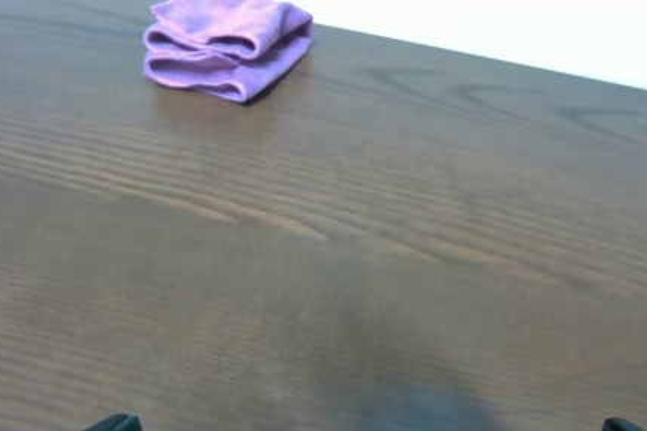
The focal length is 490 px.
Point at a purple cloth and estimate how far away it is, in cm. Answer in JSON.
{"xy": [227, 44], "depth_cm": 40.4}
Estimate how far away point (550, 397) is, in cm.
26.3
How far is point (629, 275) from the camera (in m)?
0.34
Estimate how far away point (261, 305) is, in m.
0.28
